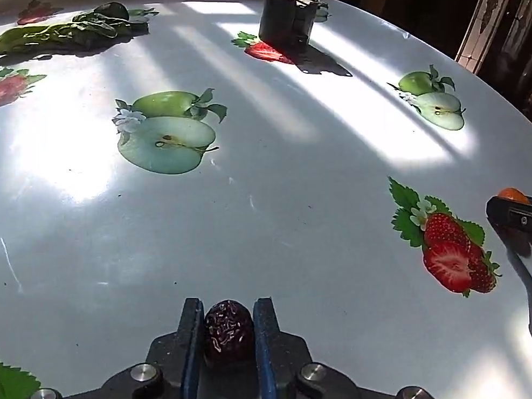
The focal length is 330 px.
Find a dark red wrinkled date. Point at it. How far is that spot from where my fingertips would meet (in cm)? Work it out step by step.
Where the fingertips would meet: pixel (228, 307), depth ≈ 13.1 cm
Dark red wrinkled date: pixel (228, 331), depth ≈ 10.6 cm
Ahead = object depth - fingertip depth = 10.6 - 13.1 = -2.5 cm
Right of the fingertips ≈ 0.0 cm
Down from the fingertips ≈ 0.2 cm
Straight-line distance = sqrt(ahead^2 + right^2 + down^2) = sqrt((-2.5)^2 + 0.0^2 + 0.2^2) = 2.5 cm
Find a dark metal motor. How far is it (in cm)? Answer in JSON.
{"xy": [287, 18], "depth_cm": 28.4}
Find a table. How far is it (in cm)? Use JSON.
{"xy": [68, 193], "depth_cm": 15.8}
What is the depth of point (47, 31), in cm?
26.2
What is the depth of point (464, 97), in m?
0.256
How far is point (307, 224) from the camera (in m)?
0.162
